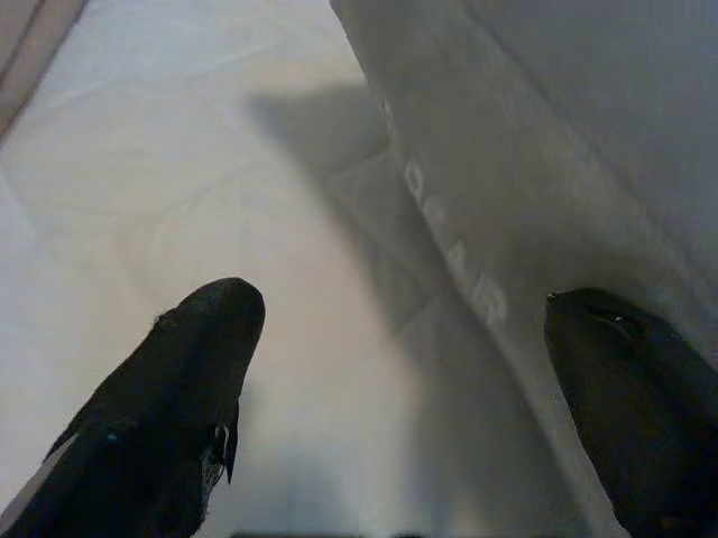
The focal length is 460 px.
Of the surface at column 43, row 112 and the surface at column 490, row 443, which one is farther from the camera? The surface at column 43, row 112.
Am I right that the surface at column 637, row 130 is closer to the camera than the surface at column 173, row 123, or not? Yes.
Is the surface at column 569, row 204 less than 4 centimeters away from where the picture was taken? No.
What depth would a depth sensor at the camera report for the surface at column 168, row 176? Approximately 25.1 centimeters.
